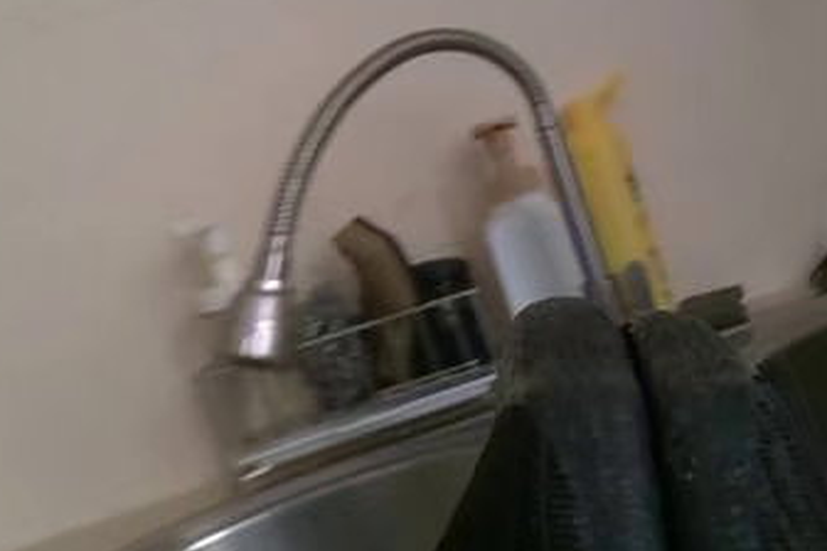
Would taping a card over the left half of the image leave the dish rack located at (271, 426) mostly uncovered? no
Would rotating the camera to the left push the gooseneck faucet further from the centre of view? no
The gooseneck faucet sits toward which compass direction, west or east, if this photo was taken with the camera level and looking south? east
